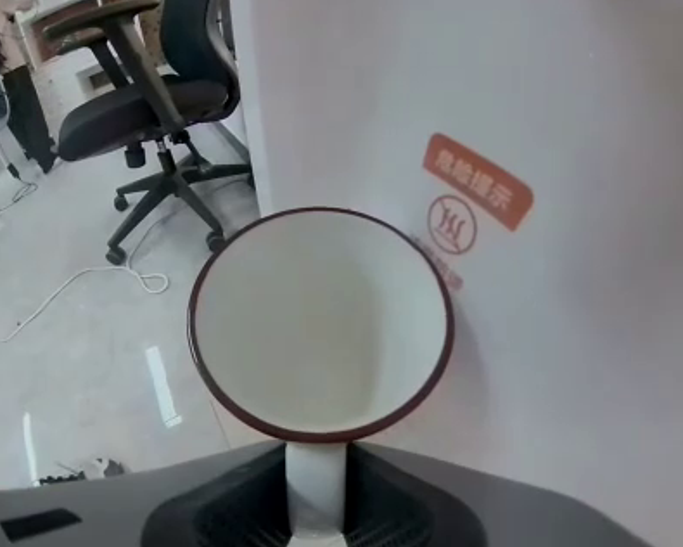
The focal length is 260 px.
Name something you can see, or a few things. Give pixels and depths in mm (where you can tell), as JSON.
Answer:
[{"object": "water dispenser", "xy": [606, 220]}, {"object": "orange label", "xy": [479, 184], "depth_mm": 64}]

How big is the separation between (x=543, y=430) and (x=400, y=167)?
0.307 ft

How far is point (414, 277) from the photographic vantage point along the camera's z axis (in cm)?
9.9

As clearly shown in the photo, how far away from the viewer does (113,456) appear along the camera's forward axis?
398 mm

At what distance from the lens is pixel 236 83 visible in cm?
67.3

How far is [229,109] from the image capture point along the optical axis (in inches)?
29.36

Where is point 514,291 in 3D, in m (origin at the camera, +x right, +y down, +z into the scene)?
(0.046, 0.004, 0.064)

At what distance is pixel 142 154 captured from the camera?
2.427ft

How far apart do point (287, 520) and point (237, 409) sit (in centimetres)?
5.3

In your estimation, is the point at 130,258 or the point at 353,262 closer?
the point at 353,262

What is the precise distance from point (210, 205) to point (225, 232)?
0.20m

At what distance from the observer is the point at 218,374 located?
2.89 inches

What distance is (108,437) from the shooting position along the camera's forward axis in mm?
425

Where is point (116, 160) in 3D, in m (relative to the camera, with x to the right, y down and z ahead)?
(-1.354, -0.749, 1.254)

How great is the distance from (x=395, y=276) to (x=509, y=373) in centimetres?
5.2

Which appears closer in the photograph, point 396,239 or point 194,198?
point 396,239

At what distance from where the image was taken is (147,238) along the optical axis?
2.805 feet

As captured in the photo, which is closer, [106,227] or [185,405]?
[185,405]
